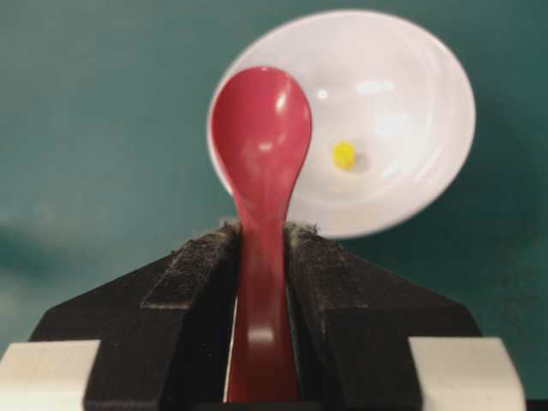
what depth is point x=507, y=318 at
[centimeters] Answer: 32.2
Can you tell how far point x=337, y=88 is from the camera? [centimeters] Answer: 37.7
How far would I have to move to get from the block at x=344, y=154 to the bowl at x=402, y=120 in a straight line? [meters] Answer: 0.047
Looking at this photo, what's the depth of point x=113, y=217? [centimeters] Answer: 39.8
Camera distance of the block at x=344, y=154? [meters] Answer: 0.351
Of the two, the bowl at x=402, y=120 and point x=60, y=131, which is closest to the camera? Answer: bowl at x=402, y=120
